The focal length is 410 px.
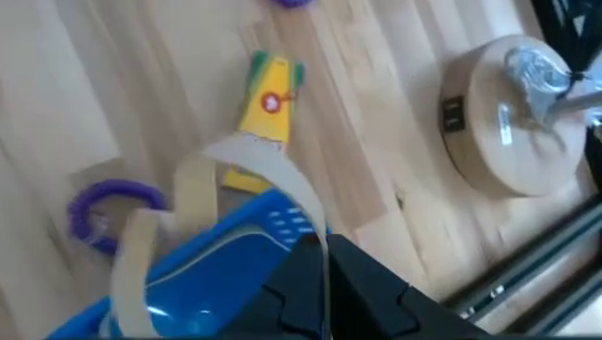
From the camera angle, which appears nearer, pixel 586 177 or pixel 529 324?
pixel 529 324

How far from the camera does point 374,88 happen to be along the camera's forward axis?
33.4 centimetres

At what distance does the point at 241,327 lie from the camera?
0.059 meters

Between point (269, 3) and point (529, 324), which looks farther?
point (529, 324)

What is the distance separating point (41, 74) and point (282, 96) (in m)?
0.148

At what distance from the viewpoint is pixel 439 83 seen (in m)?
0.363

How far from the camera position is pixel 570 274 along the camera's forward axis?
39.6 centimetres

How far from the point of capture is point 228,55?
288mm

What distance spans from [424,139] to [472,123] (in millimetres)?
40

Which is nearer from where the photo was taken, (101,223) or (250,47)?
(101,223)

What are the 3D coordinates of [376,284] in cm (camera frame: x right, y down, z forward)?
(1.4, 2.1, 7.5)

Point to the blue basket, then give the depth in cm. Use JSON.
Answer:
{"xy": [208, 283], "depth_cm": 25.9}

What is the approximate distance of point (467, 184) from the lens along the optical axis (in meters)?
0.364

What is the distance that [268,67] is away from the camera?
282mm

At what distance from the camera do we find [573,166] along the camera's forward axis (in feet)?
1.209

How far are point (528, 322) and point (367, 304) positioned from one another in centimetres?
36.5

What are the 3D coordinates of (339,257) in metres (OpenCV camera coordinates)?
(0.008, 0.019, 0.089)

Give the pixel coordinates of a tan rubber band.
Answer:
(195,194)
